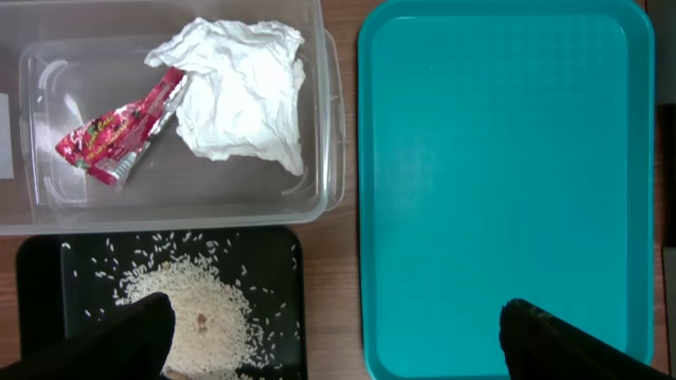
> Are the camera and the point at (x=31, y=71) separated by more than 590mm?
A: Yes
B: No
B
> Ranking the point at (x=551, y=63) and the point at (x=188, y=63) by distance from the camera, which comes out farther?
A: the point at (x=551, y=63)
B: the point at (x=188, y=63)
A
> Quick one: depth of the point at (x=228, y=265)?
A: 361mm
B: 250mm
A
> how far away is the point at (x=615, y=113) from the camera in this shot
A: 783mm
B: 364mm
B
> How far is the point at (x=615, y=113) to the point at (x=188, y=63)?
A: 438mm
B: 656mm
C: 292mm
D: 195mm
A
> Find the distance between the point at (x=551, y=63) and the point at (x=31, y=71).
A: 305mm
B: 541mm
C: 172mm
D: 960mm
B
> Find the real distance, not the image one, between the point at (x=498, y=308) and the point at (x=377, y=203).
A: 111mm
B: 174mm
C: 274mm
B
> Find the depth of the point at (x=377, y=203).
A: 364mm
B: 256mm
A
